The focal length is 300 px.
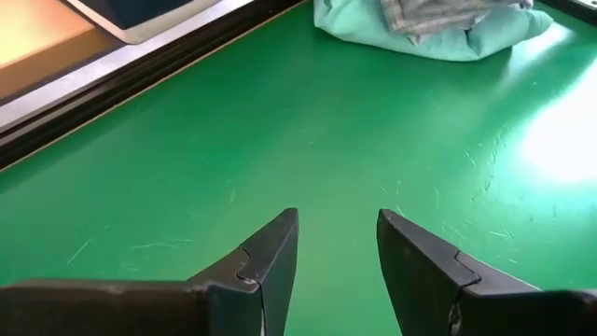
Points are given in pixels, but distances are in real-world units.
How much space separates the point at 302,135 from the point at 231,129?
6.8 cm

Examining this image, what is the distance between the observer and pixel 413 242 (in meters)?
0.077

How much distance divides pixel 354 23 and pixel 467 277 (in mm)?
358

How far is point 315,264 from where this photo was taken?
0.752ft

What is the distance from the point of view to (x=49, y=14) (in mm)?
310

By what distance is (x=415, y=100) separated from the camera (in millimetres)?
331

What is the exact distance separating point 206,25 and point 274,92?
0.117 metres

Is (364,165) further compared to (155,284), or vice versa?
(364,165)

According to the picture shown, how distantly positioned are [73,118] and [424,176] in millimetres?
325

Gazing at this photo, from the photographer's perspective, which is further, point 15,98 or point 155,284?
point 15,98

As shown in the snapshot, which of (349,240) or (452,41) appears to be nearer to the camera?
(349,240)

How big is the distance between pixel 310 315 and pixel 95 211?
0.598ft

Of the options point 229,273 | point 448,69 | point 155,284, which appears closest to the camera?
point 155,284

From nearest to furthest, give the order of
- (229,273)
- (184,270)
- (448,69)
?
(229,273) < (184,270) < (448,69)

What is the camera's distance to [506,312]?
0.148ft

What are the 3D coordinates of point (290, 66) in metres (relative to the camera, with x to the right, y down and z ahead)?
(-0.012, -0.118, 0.342)

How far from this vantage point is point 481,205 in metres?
0.267

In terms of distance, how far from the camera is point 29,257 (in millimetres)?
213

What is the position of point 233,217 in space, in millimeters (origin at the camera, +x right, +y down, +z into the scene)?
(-54, 37, 243)

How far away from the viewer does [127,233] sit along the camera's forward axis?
22.8cm

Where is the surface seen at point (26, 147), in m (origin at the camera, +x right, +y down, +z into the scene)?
(-0.232, -0.020, 0.253)

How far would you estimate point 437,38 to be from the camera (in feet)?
1.209

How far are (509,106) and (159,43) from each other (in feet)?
1.286
